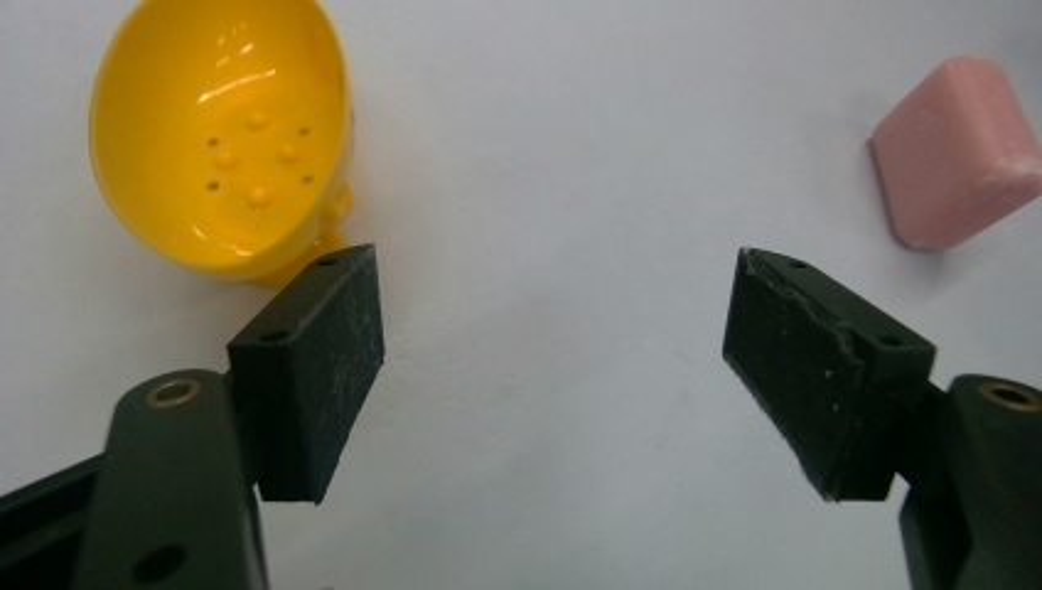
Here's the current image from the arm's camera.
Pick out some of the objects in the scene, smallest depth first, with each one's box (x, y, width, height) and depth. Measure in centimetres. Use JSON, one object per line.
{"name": "yellow plastic cup", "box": [91, 0, 263, 285], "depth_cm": 19.1}
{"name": "pink block", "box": [870, 57, 172, 194], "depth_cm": 22.3}

